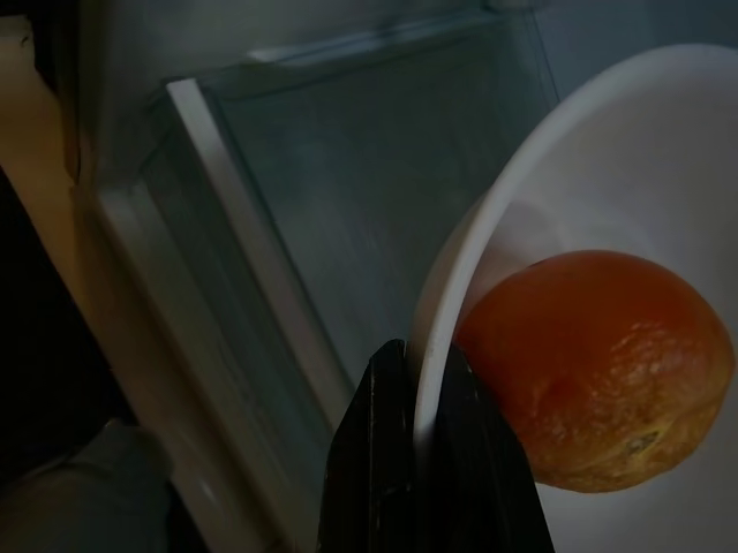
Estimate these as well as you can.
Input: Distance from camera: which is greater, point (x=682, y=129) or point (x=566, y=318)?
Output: Point (x=682, y=129)
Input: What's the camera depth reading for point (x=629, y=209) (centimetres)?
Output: 14.0 cm
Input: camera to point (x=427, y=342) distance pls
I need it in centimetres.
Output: 7.6 cm
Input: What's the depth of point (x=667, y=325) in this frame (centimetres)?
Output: 9.7 cm
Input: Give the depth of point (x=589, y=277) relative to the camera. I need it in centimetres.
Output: 10.4 cm
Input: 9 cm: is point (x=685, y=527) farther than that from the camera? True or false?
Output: True
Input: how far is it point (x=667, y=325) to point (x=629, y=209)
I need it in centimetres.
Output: 5.5 cm
